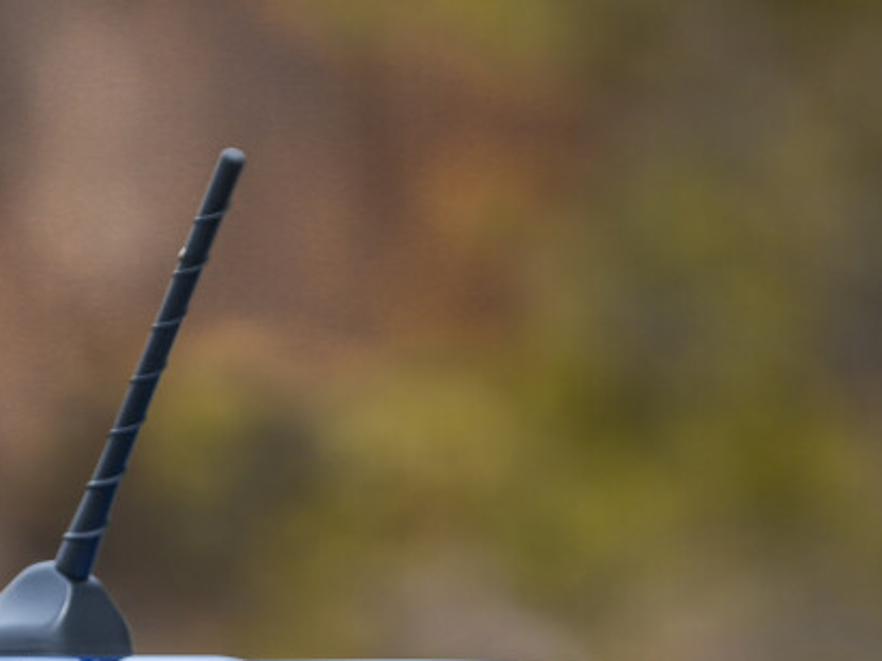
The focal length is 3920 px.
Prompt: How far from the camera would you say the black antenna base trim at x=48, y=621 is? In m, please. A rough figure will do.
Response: Roughly 2.2 m

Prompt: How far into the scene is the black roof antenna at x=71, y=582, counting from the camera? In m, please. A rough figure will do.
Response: Roughly 2.2 m

